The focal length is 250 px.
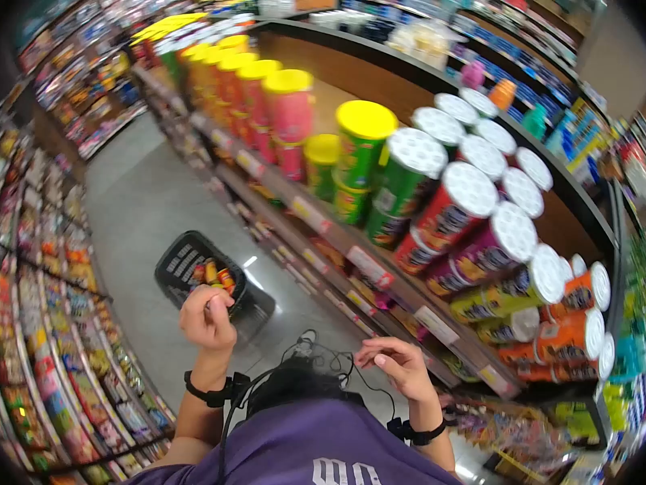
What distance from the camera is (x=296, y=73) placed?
1.048 ft

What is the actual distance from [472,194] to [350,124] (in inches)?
6.33

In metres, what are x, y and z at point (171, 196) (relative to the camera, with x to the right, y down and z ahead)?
(-1.538, -0.469, 2.162)

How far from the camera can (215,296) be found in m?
0.267

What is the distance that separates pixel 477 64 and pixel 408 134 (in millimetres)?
648

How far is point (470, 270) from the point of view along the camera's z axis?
285mm

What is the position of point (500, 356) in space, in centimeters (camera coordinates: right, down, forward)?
(34.4, 22.2, 35.2)

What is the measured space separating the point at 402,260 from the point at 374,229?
0.240ft

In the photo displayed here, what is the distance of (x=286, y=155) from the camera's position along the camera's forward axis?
0.445 metres

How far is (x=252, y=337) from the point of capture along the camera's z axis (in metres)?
1.453

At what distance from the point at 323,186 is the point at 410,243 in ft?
0.583

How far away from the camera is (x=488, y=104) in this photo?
0.323 metres

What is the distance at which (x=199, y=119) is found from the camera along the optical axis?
24.88 inches

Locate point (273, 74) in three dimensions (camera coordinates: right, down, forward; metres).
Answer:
(-0.077, -0.262, 0.318)

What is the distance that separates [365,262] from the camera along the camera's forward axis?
0.457 metres

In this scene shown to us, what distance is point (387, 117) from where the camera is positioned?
273 millimetres
